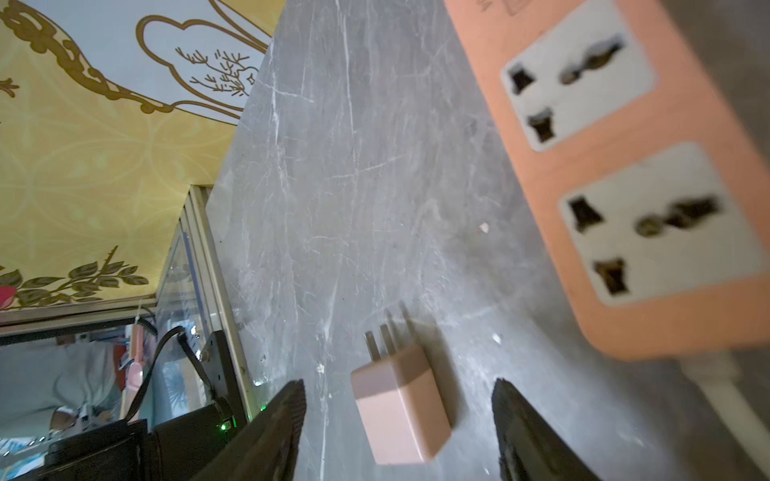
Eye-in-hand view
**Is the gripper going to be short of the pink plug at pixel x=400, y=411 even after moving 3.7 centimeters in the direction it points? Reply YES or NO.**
NO

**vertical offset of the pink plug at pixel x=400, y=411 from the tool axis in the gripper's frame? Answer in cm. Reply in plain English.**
Target offset 3.7 centimeters down.

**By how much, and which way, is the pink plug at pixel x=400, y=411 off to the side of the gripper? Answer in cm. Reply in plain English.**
From here, 0.3 centimeters right.

